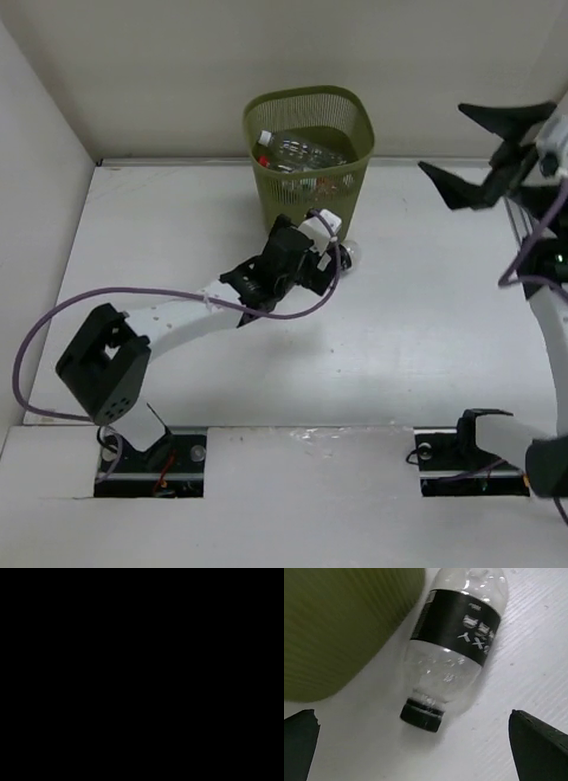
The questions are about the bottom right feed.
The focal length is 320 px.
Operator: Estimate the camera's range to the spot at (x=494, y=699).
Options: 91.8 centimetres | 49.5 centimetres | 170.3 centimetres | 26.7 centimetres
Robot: 26.7 centimetres
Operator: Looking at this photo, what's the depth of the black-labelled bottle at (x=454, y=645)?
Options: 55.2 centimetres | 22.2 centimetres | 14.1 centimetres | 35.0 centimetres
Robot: 22.2 centimetres
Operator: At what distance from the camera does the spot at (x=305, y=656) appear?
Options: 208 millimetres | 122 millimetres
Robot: 208 millimetres
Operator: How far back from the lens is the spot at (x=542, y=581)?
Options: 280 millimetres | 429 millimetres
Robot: 280 millimetres
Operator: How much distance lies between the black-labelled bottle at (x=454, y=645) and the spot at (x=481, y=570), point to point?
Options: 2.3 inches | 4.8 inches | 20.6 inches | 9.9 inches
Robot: 2.3 inches
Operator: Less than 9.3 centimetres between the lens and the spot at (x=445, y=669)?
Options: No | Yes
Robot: No
